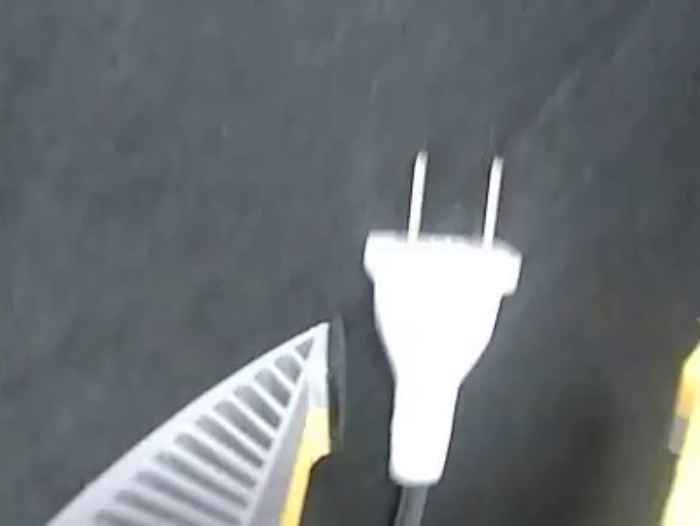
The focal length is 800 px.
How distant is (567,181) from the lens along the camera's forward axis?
13.3cm

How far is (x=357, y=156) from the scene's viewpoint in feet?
0.41

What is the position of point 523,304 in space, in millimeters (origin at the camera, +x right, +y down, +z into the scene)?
(29, 7, 135)

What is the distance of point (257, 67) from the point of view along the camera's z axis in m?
0.12

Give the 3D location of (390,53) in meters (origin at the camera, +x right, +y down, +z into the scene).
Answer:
(0.006, -0.033, 0.124)

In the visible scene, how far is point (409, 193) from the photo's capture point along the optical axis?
128 mm

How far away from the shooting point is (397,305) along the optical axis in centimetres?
12.7

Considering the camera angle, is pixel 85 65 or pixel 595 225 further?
pixel 595 225

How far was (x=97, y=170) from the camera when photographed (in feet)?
0.39

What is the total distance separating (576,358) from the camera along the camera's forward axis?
13.9 centimetres

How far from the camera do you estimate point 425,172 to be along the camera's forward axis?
128mm

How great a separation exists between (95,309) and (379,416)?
0.05 meters

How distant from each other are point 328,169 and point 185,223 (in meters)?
0.02

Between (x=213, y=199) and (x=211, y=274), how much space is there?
12mm

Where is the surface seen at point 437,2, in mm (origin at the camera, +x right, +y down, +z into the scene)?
(14, -41, 124)

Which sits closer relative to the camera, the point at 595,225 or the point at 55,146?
the point at 55,146

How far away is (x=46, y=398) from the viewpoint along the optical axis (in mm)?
120

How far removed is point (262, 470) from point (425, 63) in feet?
0.22

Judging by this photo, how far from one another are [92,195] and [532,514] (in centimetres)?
9.1

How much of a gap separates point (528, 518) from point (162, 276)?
76mm
